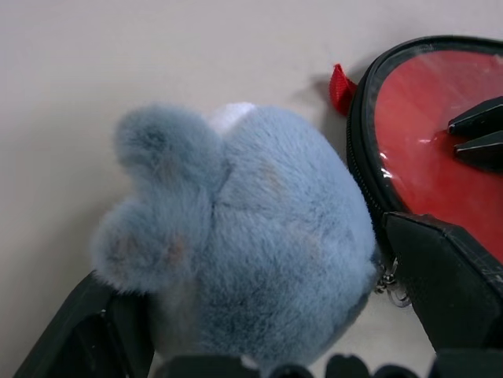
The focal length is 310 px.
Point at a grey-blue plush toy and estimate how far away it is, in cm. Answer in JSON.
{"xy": [251, 237], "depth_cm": 6.4}
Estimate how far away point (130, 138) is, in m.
0.06
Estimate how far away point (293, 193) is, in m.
0.07
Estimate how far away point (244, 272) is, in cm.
6.4
